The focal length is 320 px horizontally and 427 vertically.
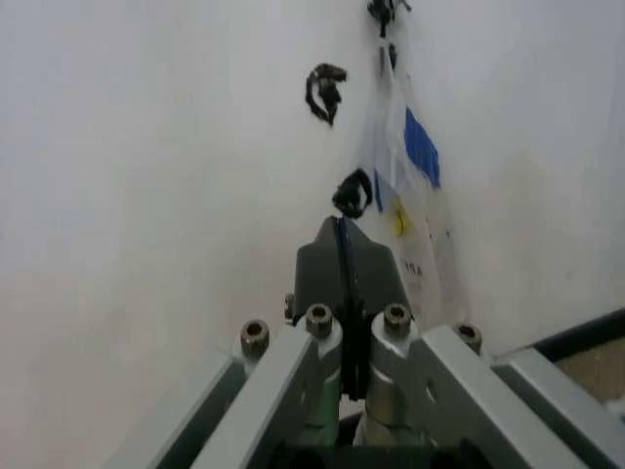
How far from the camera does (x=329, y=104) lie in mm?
478

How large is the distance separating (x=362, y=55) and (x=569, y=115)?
37.4 centimetres

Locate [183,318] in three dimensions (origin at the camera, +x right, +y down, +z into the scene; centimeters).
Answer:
(-21.7, 10.5, 53.8)

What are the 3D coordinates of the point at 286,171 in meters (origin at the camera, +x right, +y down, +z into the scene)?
(-0.037, -0.075, 0.497)

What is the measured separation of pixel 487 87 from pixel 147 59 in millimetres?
513

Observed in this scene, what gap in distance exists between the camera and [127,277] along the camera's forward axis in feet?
1.666

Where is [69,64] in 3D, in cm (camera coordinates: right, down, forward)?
(-32.3, -17.1, 42.0)

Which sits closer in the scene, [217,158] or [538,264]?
[217,158]

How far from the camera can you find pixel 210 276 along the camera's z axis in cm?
52.5

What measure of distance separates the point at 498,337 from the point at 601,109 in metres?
0.352

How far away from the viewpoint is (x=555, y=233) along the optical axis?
593 millimetres

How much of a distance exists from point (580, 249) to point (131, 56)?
817mm

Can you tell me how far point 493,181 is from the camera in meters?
0.548

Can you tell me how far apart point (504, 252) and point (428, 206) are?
8.79 inches

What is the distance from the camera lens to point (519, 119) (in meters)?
0.524

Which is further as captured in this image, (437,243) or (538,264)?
(538,264)

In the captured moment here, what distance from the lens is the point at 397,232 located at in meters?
0.543

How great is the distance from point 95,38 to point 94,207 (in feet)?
0.585

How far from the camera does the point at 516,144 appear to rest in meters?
0.536

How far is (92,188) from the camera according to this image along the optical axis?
18.31 inches
